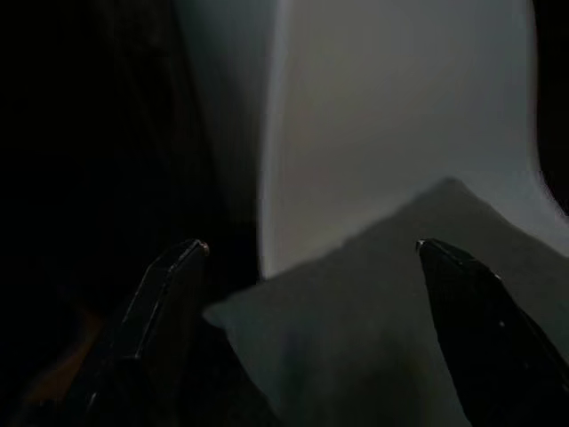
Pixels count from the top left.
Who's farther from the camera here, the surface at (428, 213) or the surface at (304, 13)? the surface at (428, 213)
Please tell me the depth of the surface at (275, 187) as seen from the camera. 41.3 cm
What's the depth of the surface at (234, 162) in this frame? 85.3 cm
